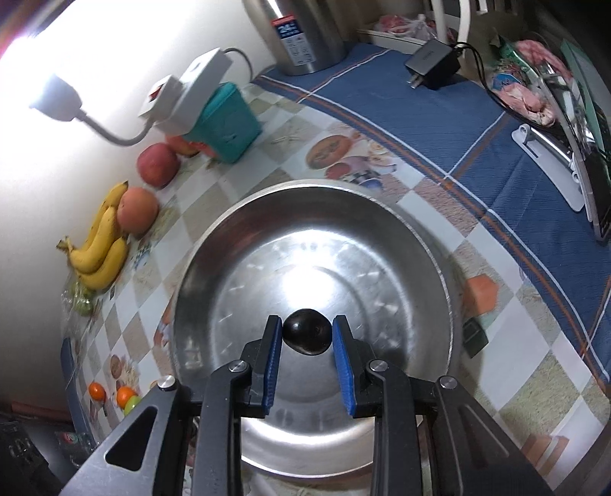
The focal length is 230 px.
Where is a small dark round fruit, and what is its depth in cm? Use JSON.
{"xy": [306, 329], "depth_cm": 12.1}
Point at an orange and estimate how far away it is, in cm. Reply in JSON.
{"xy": [124, 393], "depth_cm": 20.8}
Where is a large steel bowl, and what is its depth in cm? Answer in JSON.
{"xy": [325, 247], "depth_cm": 19.1}
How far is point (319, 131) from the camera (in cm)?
23.4
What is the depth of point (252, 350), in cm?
9.2
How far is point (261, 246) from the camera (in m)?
0.212
